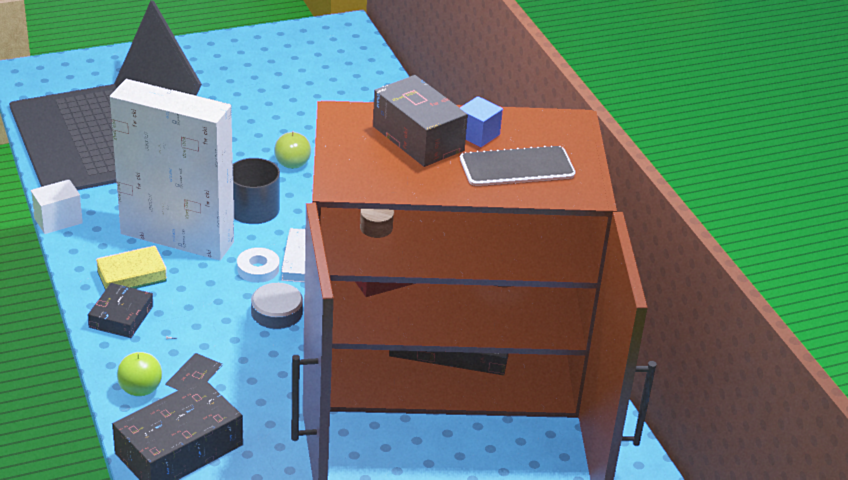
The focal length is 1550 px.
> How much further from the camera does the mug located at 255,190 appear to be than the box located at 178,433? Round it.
around 0.5 m
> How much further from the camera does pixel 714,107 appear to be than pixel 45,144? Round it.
around 1.7 m
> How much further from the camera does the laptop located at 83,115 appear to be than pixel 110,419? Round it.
around 0.6 m
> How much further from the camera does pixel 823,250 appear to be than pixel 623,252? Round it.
around 1.9 m
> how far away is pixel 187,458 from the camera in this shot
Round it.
around 2.2 m
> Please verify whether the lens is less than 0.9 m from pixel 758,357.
nope
